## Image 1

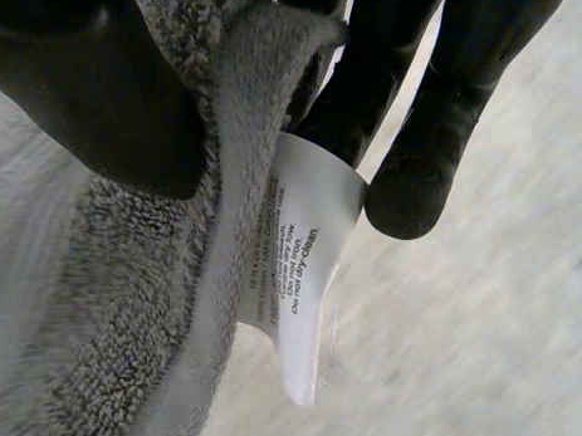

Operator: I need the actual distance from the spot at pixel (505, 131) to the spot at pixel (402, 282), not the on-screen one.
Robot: 21.4 cm
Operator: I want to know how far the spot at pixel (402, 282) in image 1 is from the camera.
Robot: 52.7 cm
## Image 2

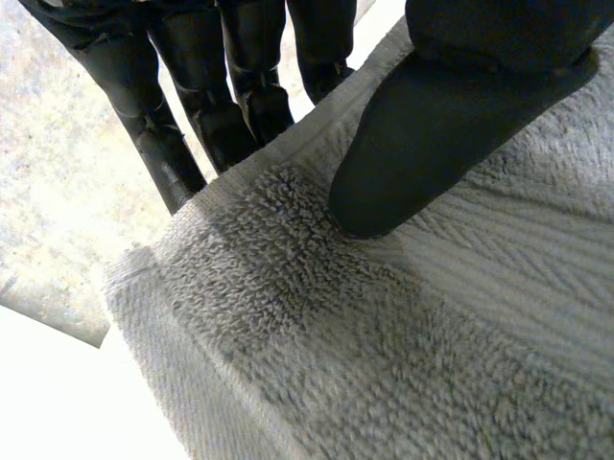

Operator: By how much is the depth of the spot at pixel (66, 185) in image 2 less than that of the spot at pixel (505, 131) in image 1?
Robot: 10.9 cm
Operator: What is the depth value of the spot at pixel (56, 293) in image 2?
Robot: 50.2 cm
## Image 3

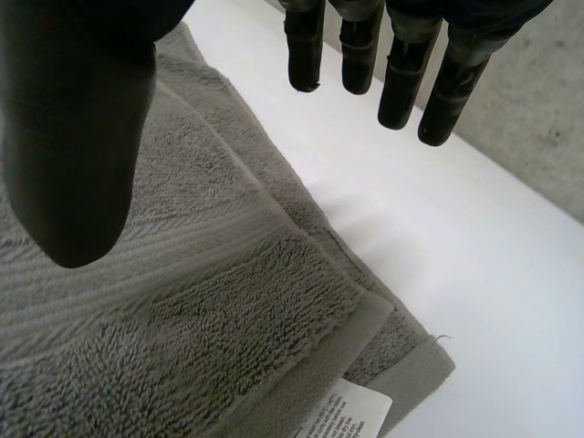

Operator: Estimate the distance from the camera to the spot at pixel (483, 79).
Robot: 54.2 cm
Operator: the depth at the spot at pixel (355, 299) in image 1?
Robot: 51.8 cm
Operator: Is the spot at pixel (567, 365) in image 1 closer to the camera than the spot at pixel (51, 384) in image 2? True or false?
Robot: False
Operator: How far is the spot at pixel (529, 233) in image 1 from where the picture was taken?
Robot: 55.4 cm
